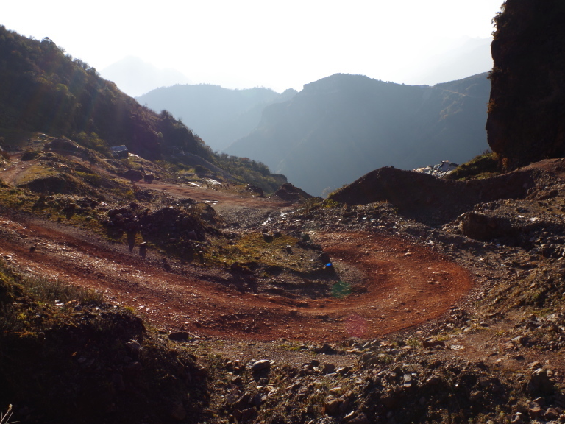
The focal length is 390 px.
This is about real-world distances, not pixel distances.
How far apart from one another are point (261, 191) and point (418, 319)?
1084 inches

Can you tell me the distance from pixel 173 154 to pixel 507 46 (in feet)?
143

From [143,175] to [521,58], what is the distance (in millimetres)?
32316

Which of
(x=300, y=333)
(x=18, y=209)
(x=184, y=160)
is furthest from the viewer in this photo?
(x=184, y=160)

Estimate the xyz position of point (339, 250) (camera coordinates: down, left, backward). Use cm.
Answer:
(146, -220, -1498)

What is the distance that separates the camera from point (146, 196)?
2801cm

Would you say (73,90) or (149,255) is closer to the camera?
(149,255)

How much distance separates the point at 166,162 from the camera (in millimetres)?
50202

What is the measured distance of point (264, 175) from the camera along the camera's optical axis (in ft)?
223

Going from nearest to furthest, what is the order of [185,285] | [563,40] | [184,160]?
[185,285]
[563,40]
[184,160]

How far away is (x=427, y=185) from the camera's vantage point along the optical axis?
60.9 feet

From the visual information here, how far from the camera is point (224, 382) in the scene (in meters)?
5.84

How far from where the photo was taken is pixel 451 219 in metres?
16.2

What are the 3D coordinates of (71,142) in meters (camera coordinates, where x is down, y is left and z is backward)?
(-6.61, 19.83, -38.23)

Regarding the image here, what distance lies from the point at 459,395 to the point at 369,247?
10607mm

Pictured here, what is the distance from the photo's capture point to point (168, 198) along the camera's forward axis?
94.6 feet

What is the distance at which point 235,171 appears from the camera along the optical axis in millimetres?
60141

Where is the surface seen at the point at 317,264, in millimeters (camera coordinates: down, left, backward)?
(1739, -1184, -13128)

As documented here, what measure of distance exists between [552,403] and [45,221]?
13.6 meters

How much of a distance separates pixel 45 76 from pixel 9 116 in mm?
14049

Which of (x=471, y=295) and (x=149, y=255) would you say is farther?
(x=149, y=255)

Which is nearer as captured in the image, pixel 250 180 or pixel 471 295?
pixel 471 295

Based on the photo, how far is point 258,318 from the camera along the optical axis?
8.95 m
